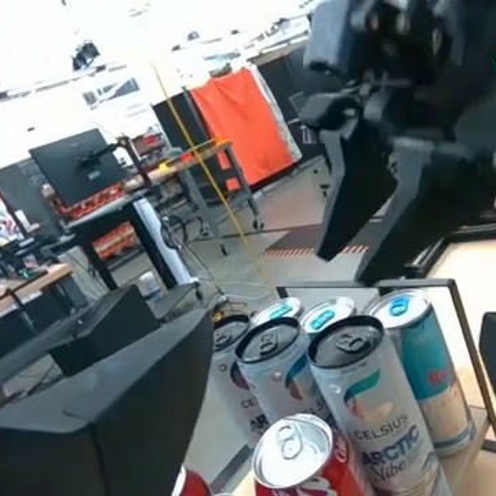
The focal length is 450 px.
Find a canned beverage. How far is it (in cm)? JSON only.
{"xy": [230, 328], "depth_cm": 38.7}
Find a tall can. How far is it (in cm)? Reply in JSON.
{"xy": [353, 357], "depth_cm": 28.6}
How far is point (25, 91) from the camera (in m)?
4.53
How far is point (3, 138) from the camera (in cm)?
444.7
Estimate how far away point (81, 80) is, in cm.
481.1
